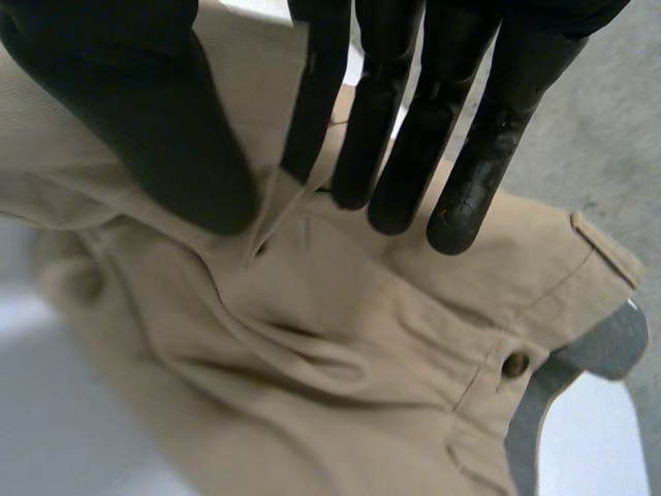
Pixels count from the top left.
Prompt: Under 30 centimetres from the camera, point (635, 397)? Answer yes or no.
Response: No

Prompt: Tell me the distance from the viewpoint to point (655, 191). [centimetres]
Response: Roughly 48.3 centimetres

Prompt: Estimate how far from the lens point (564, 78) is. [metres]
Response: Roughly 0.503 metres

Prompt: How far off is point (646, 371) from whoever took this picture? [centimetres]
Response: Roughly 53.2 centimetres

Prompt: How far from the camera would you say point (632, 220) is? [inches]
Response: Roughly 19.7 inches

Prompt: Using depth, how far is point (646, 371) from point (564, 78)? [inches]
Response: Roughly 15.6 inches

